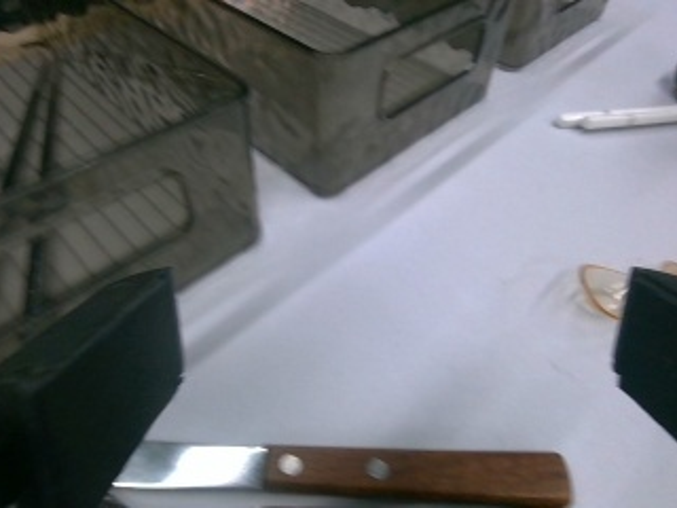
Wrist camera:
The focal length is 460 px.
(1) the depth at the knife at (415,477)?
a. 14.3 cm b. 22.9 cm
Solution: a
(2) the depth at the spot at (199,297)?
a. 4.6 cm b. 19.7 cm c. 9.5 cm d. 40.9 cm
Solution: b
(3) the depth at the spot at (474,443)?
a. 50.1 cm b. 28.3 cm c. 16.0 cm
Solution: c
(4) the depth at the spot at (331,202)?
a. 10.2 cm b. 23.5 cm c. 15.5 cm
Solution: b
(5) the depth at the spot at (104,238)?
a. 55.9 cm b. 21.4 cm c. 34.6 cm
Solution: b
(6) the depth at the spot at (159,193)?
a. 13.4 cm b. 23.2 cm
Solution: b
